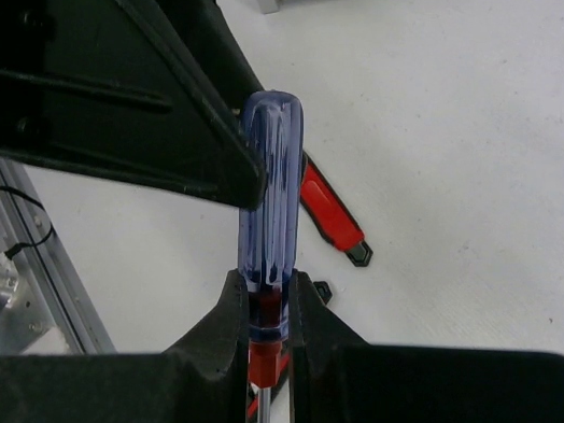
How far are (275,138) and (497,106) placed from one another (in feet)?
1.08

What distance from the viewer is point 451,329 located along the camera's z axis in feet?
1.09

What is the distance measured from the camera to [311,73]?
445 millimetres

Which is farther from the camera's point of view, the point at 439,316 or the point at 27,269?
the point at 27,269

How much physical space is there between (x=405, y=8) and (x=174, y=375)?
18.94 inches

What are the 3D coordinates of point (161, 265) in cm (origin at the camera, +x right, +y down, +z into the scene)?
(-12.1, 5.4, 42.3)

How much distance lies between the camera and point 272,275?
0.13 metres

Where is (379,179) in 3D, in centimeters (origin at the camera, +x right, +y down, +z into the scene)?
(8.8, -2.9, 38.8)

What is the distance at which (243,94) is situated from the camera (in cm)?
15.3

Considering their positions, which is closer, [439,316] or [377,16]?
[439,316]

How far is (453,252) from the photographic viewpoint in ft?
1.15

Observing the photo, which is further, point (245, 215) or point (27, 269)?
point (27, 269)

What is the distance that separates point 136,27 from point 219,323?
81 mm

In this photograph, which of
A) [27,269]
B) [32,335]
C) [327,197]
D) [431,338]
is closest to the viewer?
[431,338]

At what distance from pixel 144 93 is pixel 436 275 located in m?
0.30

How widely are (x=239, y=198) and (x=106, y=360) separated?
0.09 m

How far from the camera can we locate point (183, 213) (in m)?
0.43

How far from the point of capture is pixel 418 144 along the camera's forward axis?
0.39 meters

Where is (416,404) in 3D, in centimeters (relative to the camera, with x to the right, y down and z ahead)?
(1.0, 1.4, 3.1)

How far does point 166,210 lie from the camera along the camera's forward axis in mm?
442

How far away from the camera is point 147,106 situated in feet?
0.38

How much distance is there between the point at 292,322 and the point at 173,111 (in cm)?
6.5

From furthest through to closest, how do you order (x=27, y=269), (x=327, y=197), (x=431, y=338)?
(x=27, y=269) > (x=327, y=197) > (x=431, y=338)
